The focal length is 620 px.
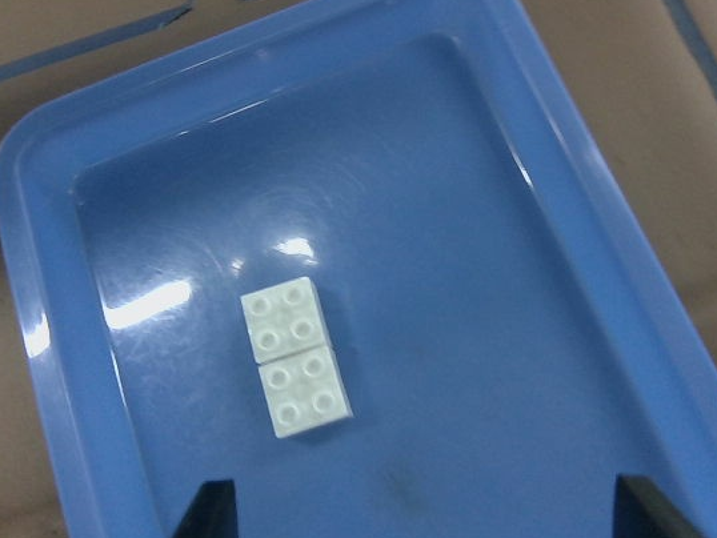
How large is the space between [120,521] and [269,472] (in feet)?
0.21

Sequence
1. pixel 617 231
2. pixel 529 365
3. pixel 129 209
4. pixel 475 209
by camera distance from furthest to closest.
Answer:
1. pixel 129 209
2. pixel 475 209
3. pixel 529 365
4. pixel 617 231

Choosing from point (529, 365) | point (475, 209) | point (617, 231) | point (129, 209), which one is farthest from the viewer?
point (129, 209)

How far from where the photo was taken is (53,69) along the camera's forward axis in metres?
0.35

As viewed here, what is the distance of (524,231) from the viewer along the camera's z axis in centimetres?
29.0

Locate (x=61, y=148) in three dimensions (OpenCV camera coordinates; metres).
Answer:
(-0.149, -0.061, 0.315)

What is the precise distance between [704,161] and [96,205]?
0.994ft

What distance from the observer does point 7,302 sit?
0.32m

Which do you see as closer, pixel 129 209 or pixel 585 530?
pixel 585 530

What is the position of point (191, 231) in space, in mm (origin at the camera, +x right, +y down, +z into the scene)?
(-84, -19, 312)

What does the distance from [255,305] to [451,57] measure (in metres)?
0.16

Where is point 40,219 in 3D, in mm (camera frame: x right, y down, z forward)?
(-154, -24, 304)

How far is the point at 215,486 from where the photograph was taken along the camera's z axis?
0.462ft

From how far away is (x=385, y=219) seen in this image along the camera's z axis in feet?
0.99

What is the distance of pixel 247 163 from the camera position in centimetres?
31.8

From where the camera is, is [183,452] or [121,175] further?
[121,175]

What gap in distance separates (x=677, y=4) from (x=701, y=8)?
0.01 m

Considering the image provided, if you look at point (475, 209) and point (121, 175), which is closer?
point (475, 209)

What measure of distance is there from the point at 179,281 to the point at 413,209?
120 mm

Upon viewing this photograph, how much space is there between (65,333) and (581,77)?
27.8cm

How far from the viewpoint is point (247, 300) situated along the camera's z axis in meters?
0.28

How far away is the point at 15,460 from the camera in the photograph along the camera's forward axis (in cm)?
29.4

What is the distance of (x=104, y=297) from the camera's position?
308mm
